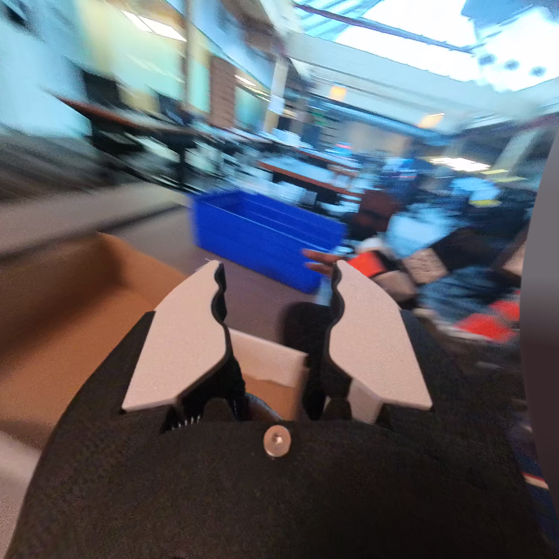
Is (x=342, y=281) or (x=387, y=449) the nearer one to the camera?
(x=387, y=449)

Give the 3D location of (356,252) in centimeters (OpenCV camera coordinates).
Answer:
(8.0, -2.8, 24.3)

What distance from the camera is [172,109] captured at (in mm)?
3472

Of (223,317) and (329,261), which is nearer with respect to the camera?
(223,317)

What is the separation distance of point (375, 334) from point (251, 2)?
6.94 meters

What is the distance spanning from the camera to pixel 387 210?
195.3 centimetres

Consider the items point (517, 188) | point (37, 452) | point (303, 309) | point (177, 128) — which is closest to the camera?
point (37, 452)

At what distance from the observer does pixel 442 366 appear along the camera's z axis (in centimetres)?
6.9

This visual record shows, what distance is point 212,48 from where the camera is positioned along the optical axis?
14.921 feet

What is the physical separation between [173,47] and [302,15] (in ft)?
8.20

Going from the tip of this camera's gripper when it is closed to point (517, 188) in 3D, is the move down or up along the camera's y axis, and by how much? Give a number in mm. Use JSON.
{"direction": "up", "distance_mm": 1349}

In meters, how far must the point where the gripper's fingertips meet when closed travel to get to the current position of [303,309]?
0.24

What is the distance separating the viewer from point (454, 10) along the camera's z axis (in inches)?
125.63

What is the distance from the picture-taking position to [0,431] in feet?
0.59

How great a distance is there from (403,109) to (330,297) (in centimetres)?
566.8

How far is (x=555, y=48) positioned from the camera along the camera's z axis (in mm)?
3050

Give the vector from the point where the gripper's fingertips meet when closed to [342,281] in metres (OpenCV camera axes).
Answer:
(0.029, 0.010, -0.037)

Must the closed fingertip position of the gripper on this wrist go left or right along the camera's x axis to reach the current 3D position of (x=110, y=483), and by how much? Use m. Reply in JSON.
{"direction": "left", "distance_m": 0.031}

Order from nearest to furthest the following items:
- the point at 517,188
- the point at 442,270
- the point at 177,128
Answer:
the point at 442,270 < the point at 177,128 < the point at 517,188

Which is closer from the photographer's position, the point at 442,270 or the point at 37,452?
the point at 37,452

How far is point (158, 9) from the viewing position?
4179mm

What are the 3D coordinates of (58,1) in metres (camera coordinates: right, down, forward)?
(-3.274, -4.118, 3.468)

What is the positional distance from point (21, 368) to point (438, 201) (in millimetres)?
5304

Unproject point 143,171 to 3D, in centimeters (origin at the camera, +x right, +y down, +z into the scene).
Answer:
(-196.2, -155.8, 339.5)

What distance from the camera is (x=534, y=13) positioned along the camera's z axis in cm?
277.7

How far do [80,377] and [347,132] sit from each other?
5892 mm

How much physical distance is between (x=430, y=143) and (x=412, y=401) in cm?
592.9
